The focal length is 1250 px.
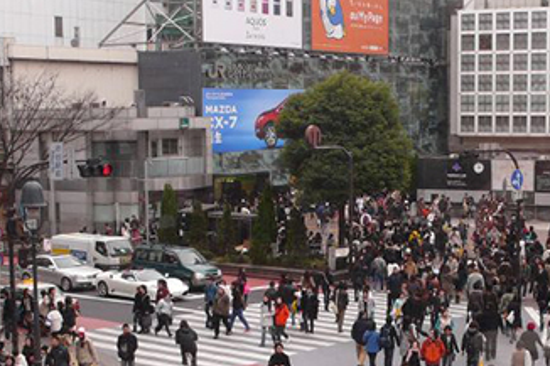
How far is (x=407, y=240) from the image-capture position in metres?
44.4

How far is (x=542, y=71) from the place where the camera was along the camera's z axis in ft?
263

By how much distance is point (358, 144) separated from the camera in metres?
55.3

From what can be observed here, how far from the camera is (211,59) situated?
62.6 meters

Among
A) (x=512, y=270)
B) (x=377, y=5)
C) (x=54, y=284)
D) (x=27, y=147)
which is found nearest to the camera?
(x=512, y=270)

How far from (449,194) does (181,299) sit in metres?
25.6

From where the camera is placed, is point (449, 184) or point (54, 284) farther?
point (449, 184)

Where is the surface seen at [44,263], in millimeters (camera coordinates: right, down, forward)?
(-7525, 2656, 40940)

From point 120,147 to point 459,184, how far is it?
16886 mm

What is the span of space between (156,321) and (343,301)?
5048 millimetres

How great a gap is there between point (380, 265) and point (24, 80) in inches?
894

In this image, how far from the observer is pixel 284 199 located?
5844 cm

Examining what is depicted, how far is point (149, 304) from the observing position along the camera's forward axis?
107 ft

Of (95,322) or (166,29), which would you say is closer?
(95,322)

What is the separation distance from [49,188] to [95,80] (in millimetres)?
7558

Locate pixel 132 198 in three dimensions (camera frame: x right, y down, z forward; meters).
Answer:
(-6.13, 0.67, 53.97)

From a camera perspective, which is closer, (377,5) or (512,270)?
(512,270)

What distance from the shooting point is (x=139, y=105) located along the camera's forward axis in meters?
56.0

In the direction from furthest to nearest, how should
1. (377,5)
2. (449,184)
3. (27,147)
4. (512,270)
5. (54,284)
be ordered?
(377,5) → (449,184) → (27,147) → (54,284) → (512,270)

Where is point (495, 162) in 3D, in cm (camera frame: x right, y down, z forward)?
(1075, -99, 6087)

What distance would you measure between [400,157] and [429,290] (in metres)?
24.8

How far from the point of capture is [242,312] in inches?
1315

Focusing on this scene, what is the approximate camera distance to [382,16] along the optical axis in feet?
257
